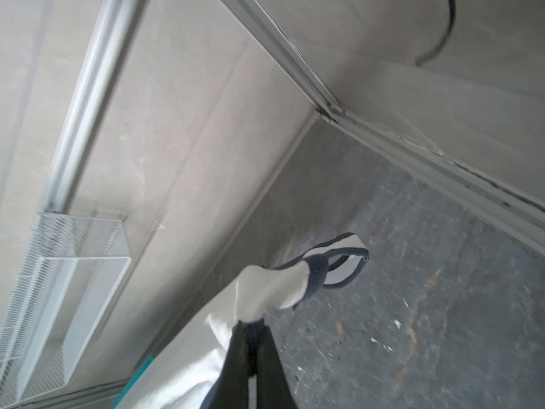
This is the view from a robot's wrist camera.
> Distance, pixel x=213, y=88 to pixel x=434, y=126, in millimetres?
370 millimetres
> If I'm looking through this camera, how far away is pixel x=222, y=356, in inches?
4.1 inches
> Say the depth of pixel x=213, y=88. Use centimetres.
42.4 centimetres
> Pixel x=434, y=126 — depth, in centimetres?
35.9 centimetres
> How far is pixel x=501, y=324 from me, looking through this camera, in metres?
0.311 metres
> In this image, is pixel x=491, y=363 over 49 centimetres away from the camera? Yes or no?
no
